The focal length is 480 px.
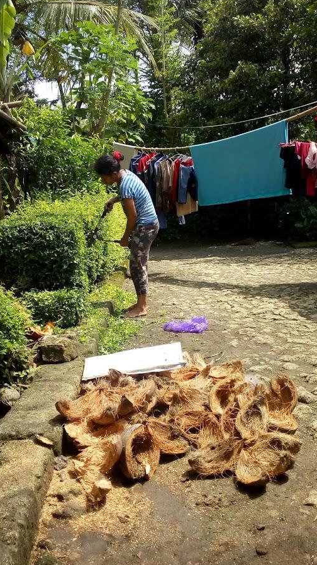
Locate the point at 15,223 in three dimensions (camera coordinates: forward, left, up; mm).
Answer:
(5233, 1555, 646)

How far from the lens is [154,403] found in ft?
10.3

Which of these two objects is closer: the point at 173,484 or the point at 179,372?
the point at 173,484

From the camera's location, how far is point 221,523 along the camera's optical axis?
2273mm

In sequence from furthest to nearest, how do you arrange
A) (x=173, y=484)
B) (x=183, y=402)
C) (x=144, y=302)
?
(x=144, y=302)
(x=183, y=402)
(x=173, y=484)

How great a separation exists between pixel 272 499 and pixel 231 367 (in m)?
1.29

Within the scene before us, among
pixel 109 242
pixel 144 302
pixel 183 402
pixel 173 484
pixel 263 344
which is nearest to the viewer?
pixel 173 484

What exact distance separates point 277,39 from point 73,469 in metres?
13.8

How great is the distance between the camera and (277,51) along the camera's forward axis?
13.7 metres

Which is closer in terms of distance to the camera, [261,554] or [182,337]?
[261,554]

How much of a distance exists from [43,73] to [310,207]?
8.85m

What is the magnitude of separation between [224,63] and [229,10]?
1422 millimetres

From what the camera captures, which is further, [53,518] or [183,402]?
[183,402]

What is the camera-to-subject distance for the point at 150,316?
568 cm

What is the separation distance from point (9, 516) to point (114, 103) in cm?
968

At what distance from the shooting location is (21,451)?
2553mm

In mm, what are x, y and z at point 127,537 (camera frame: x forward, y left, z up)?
(2191, 139, -1161)

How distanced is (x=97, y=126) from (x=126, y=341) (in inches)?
269

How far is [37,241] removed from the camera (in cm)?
510

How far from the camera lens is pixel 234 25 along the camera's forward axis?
13.5 m

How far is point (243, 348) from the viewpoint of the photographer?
4474 millimetres

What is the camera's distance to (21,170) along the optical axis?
8.51 m

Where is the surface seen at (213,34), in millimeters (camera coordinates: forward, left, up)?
(14170, -1617, 7273)
